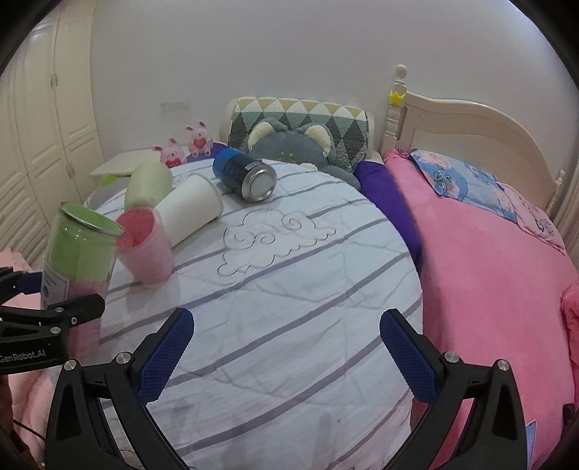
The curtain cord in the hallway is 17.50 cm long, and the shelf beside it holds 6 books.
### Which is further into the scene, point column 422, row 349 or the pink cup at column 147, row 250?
pink cup at column 147, row 250

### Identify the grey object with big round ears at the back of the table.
It is a stuffed animal toy.

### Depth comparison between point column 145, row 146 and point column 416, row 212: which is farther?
point column 145, row 146

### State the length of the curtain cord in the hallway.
The curtain cord in the hallway is 17.50 cm long.

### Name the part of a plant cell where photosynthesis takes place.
The chloroplast

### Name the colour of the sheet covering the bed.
Pink

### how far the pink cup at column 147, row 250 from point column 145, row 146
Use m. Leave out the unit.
1.630

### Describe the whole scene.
A striped table with cloud outlines stands in a bedroom, with several coloured cup-like objects gathered on its left side. Soft toys and a patterned cushion are at the back, and a bed with a pale headboard is on the right. Black gripper fingers with dark blue pads reach in from the bottom, and another black gripper holds something at the left edge.

